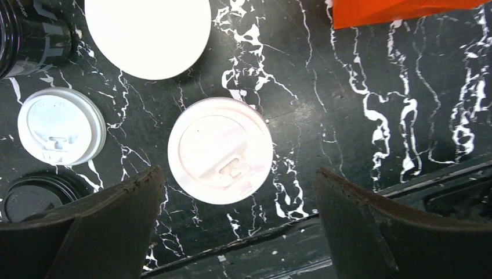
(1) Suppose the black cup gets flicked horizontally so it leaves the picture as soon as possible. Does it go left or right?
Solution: left
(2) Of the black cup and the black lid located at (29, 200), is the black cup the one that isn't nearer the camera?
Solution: no
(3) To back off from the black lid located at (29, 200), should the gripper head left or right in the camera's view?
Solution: right
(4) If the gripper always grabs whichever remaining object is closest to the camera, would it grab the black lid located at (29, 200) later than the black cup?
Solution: yes
